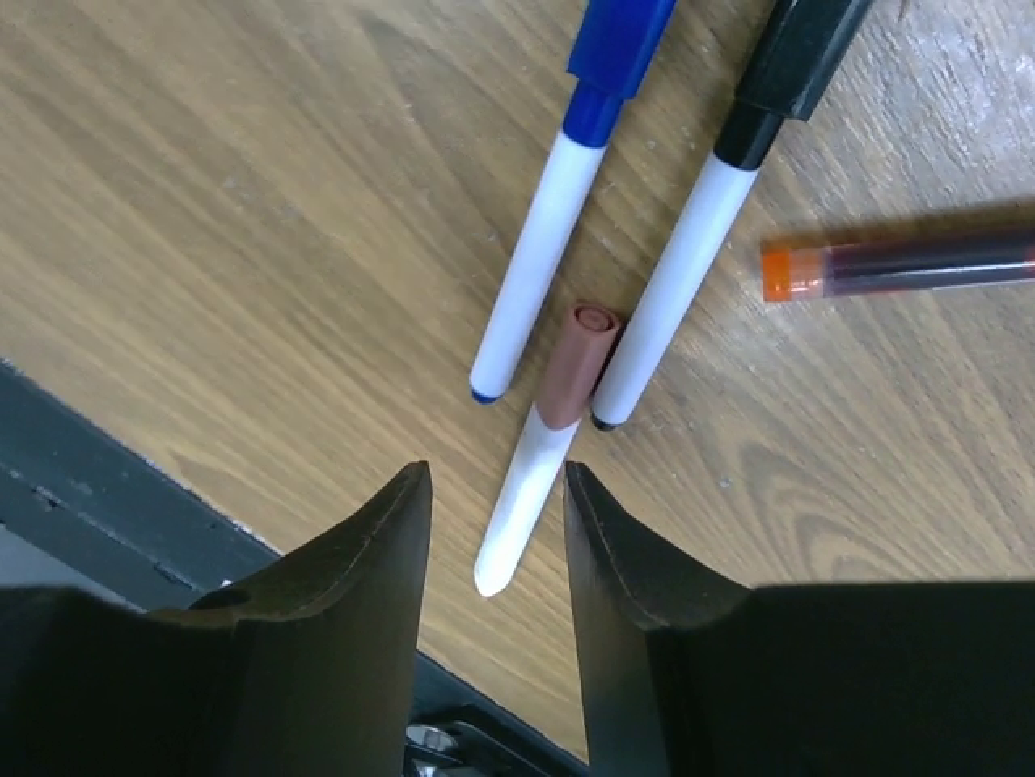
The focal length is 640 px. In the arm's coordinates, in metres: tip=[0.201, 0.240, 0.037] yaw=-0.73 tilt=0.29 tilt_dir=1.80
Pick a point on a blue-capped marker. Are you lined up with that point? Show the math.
Blue-capped marker: at (616, 44)
Where the gripper would land: (521, 404)
Error right in the picture ~ 0.019 m
Error up in the picture ~ 0.090 m
Picture right, in the arm's axes = (cos(yaw), sin(yaw)) = (cos(-0.73), sin(-0.73)) = (0.745, -0.667)
Picture up, in the arm's axes = (-sin(yaw), cos(yaw)) = (0.667, 0.745)
Move = error right * picture right + error up * picture up = 0.019 * (0.745, -0.667) + 0.090 * (0.667, 0.745) = (0.074, 0.054) m
Goal = tip + move = (0.201, 0.240) + (0.074, 0.054) = (0.275, 0.294) m
Length of the move = sqrt(0.074**2 + 0.054**2) = 0.092 m
Lined up (within 0.02 m)? 0.092 >= 0.02, so no
